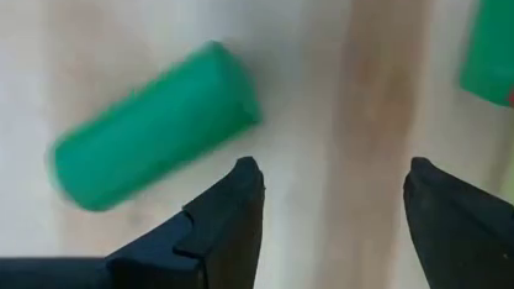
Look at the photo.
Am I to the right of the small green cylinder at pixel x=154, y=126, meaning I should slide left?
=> yes
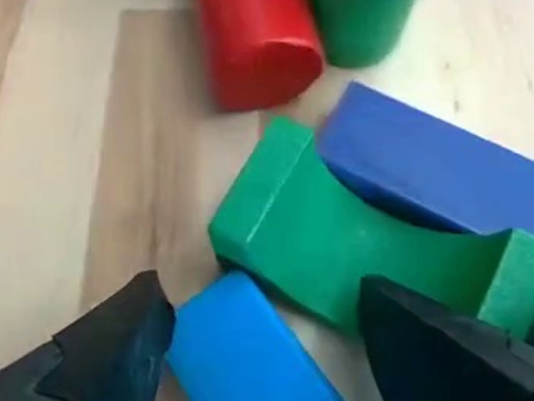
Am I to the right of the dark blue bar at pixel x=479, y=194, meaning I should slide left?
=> no
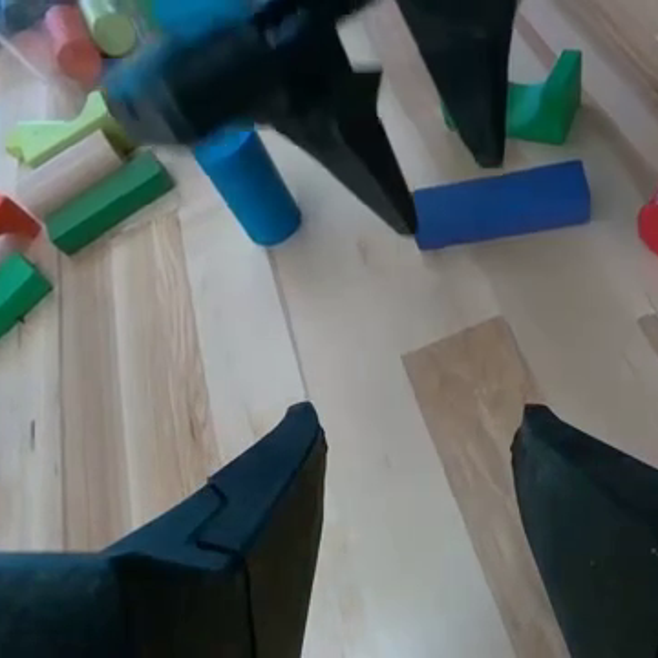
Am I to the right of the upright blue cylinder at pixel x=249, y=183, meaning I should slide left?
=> yes
